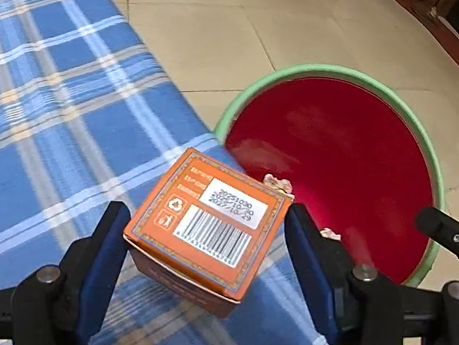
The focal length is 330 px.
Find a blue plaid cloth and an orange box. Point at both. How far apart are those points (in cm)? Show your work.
Blue plaid cloth: pixel (57, 115), depth ≈ 21.7 cm
Orange box: pixel (201, 235), depth ≈ 10.0 cm
Difference in the image plane ≈ 11.3 cm
Depth difference = 21.7 - 10.0 = 11.7 cm
Straight-line distance = √(difference in the image plane² + depth difference²) = √(11.3² + 11.7²) = 16.3 cm
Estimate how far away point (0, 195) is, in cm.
17.3
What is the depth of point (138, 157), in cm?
21.2
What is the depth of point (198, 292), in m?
0.101
